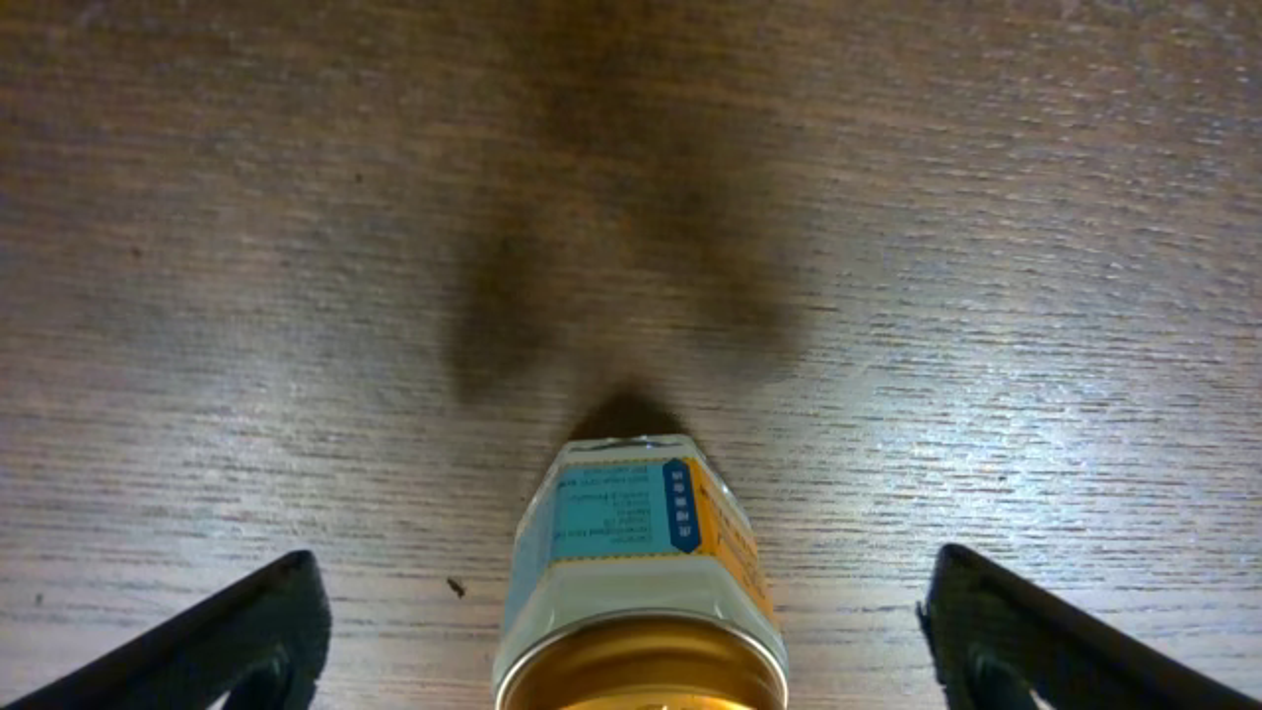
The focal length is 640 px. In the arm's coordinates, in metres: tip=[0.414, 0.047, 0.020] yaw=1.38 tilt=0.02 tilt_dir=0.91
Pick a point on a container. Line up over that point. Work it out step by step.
Container: at (641, 630)
Going straight down, the gripper lands at: (626, 464)
Error right in the picture ≈ 0.002 m
Error up in the picture ≈ 0.007 m (as if seen from straight overhead; perspective puts the point's pixel below the landing spot)
Picture right, in the arm's axes = (cos(yaw), sin(yaw)) = (cos(1.38), sin(1.38)) = (0.190, 0.982)
Picture up, in the arm's axes = (-sin(yaw), cos(yaw)) = (-0.982, 0.190)
Move = error right × picture right + error up × picture up = 0.002 × (0.190, 0.982) + 0.007 × (-0.982, 0.190) = (-0.006, 0.003) m
Target = tip + move = (0.414, 0.047) + (-0.006, 0.003) = (0.408, 0.050) m
Length of the move = √((-0.006)² + 0.003²) = 0.007 m
Lined up already (within 0.02 m)? 0.007 < 0.02, so yes
